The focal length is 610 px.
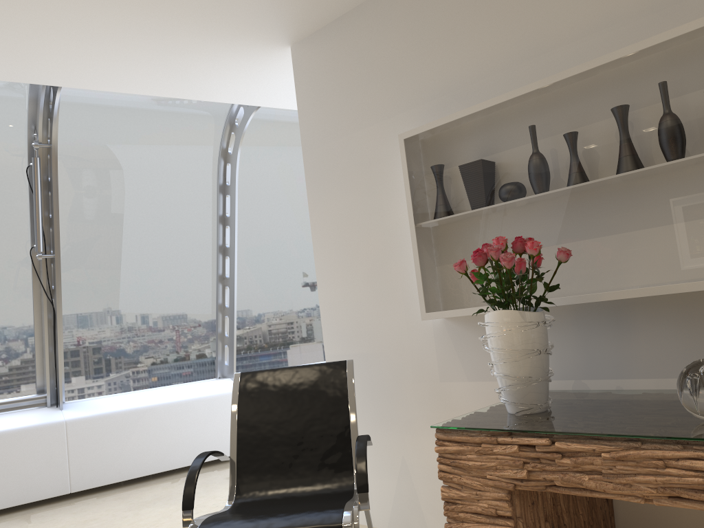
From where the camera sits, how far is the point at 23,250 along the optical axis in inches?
198

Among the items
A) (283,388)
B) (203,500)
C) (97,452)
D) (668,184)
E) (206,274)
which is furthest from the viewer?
(206,274)

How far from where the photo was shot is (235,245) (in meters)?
5.72

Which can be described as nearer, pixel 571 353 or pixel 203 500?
pixel 571 353

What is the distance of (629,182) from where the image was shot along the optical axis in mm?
2253

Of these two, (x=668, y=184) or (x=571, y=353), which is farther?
(x=571, y=353)

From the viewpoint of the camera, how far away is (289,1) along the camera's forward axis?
3296mm

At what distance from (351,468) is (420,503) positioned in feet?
1.88

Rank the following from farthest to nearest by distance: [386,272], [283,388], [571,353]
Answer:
1. [386,272]
2. [283,388]
3. [571,353]

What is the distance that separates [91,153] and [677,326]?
183 inches

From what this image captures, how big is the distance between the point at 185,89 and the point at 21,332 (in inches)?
100

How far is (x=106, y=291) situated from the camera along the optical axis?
17.9 ft

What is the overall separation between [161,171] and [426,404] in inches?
141

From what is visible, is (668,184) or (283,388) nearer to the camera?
(668,184)

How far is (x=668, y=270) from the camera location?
7.10 ft

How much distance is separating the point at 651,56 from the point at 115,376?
5028mm

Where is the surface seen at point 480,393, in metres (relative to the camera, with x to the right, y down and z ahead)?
(0.61, 0.62, 2.91)

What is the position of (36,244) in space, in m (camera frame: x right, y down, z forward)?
(-2.49, -0.15, 4.82)

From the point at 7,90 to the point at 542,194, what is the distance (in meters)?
4.08

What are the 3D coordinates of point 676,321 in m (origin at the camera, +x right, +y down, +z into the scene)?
(1.23, 0.22, 2.30)

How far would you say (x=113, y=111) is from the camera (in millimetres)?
5071

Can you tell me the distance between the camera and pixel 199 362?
6.02m

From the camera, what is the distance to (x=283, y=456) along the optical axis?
2896 mm
